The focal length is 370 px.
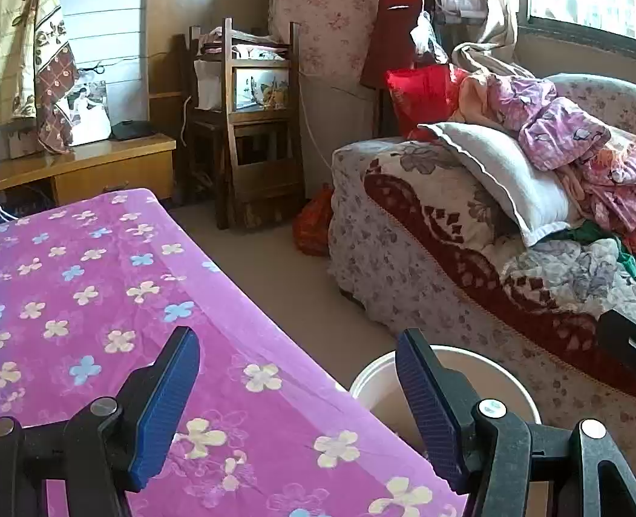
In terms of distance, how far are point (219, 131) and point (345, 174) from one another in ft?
2.25

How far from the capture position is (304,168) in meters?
1.68

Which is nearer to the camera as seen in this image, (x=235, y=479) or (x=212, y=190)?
(x=235, y=479)

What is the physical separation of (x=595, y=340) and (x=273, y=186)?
1.35 metres

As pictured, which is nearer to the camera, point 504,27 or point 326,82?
point 504,27

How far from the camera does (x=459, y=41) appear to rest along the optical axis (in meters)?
1.36

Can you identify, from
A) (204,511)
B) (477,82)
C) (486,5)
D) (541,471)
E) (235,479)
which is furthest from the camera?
(486,5)

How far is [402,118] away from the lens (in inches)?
42.25

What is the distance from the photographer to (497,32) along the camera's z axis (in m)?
1.26

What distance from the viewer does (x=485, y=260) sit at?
717 millimetres

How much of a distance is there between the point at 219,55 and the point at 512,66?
1.15 m

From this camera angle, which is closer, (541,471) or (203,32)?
(541,471)

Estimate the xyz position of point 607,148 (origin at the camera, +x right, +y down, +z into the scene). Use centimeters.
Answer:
(77.6, -28.2, 73.8)

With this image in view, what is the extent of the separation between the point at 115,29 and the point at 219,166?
0.87 meters

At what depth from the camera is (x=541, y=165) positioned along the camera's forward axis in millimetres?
731

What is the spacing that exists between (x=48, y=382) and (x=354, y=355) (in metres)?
0.82

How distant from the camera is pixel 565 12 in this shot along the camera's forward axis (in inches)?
46.23

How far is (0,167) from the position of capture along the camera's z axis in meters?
1.11

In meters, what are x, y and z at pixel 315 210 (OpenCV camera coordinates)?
(-0.009, -0.188, 1.475)

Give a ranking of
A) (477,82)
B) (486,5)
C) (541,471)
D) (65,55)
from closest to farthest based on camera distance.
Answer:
1. (541,471)
2. (477,82)
3. (65,55)
4. (486,5)

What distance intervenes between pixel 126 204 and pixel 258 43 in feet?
3.56

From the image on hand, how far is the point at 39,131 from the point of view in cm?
110.8

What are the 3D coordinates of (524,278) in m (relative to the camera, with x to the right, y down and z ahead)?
(0.410, 0.042, 0.660)
